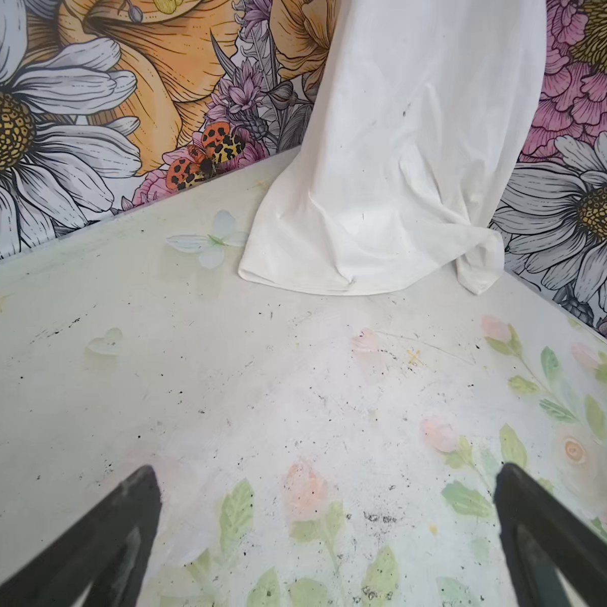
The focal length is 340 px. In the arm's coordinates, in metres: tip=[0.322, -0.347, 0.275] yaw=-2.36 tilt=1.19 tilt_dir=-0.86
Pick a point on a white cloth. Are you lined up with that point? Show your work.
White cloth: at (383, 199)
Going straight down, the gripper lands at: (278, 571)
Error right in the picture ≈ 0.110 m
Error up in the picture ≈ 0.390 m
Picture right, in the arm's axes = (cos(yaw), sin(yaw)) = (cos(-2.36), sin(-2.36)) = (-0.710, -0.704)
Picture up, in the arm's axes = (-sin(yaw), cos(yaw)) = (0.704, -0.710)
Move = error right * picture right + error up * picture up = 0.110 * (-0.710, -0.704) + 0.390 * (0.704, -0.710) = (0.196, -0.354) m
New position = tip + move = (0.322, -0.347) + (0.196, -0.354) = (0.518, -0.701) m
Length of the move = sqrt(0.196^2 + (-0.354)^2) = 0.405 m
Lined up (within 0.02 m)? 0.405 >= 0.02, so no
